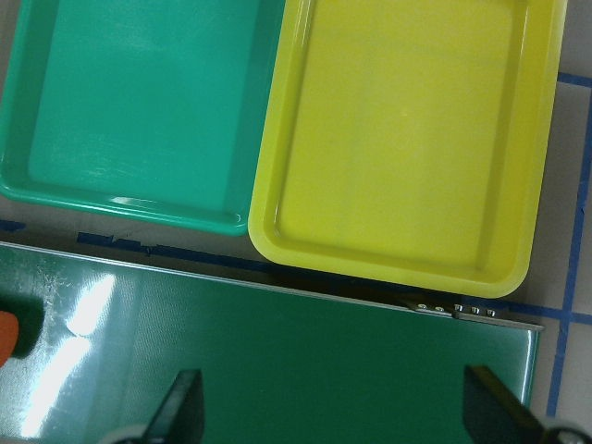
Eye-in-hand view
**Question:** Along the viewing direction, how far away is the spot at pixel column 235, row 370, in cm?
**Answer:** 34.3 cm

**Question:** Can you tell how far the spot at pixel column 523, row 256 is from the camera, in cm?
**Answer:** 39.3 cm

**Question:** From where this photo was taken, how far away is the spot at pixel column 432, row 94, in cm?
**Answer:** 42.2 cm

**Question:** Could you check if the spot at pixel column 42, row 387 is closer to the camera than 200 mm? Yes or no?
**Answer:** no

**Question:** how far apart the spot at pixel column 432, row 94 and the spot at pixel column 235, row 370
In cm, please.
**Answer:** 31.4 cm

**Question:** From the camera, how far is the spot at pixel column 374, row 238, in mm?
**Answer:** 417 mm

